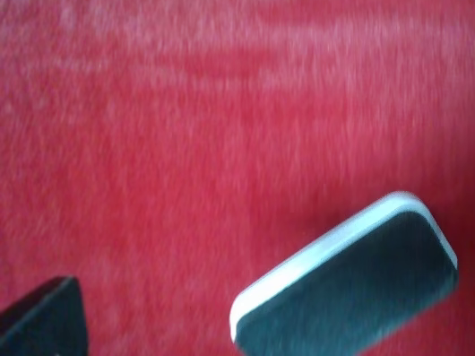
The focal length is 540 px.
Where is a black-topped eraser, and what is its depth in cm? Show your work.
Position in the image: (349, 295)
Endpoints: (310, 244), (374, 342)
Apparent span = sqrt((374 - 310)^2 + (342 - 244)^2) = 117 px
Physical span: about 6.4 cm
Distance = focal length * physical span / apparent span = 540 * 6.4 / 117 = 29.5 cm
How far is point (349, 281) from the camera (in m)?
0.292
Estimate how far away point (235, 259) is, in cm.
31.7
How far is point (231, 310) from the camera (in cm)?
31.9
